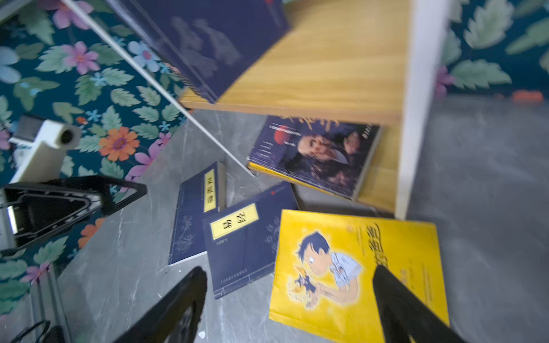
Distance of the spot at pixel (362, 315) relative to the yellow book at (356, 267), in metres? 0.049 metres.
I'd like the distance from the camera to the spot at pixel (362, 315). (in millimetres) 233 millimetres.
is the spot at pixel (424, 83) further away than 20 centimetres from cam No.
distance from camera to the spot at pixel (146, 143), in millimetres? 667 millimetres.
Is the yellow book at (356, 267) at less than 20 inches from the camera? Yes.
